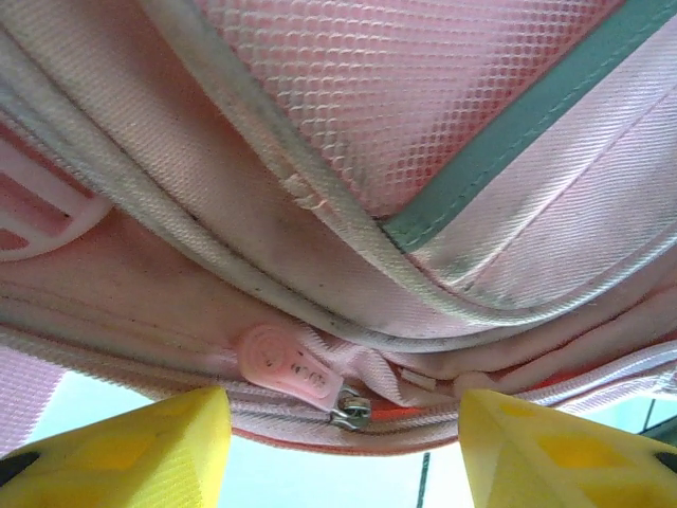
Work out how far pixel (x=606, y=468) is from the camera's viewpoint.
Answer: 2.4 inches
Depth comparison between pixel (x=127, y=146) and pixel (x=449, y=382): which is farther?
Answer: pixel (x=449, y=382)
How much greater is the camera distance to pixel (x=403, y=474) than to pixel (x=407, y=22)?
Answer: 4.5 inches
